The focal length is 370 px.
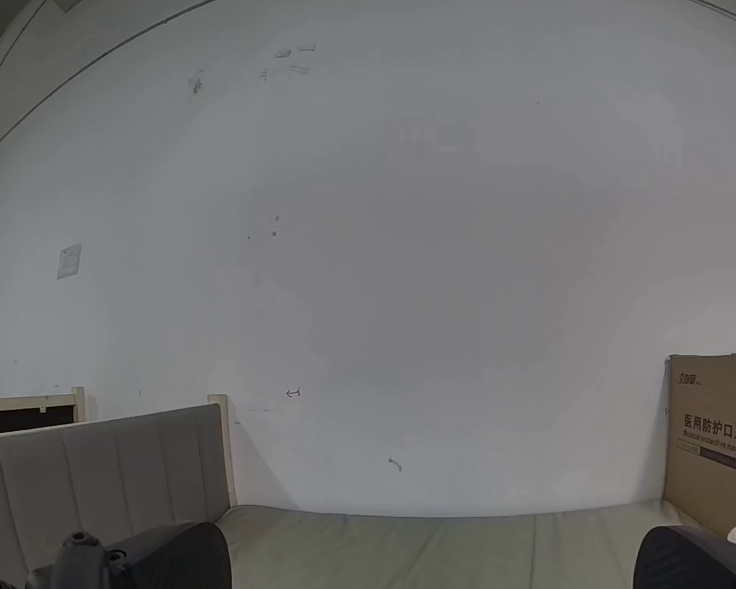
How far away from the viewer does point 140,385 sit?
51.49 inches

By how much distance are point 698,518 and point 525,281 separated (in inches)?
36.26

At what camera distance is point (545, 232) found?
107.6 centimetres

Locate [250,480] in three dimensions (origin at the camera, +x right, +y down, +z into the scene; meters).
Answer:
(-0.438, 0.625, 1.136)

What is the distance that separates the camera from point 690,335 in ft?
2.945

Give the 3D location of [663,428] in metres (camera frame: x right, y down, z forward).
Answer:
(0.963, 0.415, 0.868)

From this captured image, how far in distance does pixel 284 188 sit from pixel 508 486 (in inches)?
50.11

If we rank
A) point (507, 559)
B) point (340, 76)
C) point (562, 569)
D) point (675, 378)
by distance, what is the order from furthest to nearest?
point (340, 76) → point (675, 378) → point (507, 559) → point (562, 569)

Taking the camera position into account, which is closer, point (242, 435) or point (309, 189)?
point (242, 435)

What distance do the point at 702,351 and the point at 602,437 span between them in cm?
49.7

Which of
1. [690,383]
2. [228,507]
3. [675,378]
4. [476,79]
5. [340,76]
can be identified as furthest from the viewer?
[340,76]

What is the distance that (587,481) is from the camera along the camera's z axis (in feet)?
2.939

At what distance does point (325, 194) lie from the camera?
1.265 metres

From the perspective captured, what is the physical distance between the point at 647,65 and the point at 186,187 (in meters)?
2.058

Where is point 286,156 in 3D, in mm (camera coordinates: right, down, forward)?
(-320, -528, 1337)

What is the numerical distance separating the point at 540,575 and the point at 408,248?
98.7 centimetres

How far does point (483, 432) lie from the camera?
1004 millimetres

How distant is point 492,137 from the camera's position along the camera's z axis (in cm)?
117.9

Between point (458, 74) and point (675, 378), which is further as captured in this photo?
point (458, 74)

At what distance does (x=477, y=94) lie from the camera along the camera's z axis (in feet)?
4.030

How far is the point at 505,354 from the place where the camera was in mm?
1035

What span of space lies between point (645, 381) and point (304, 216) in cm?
128.1
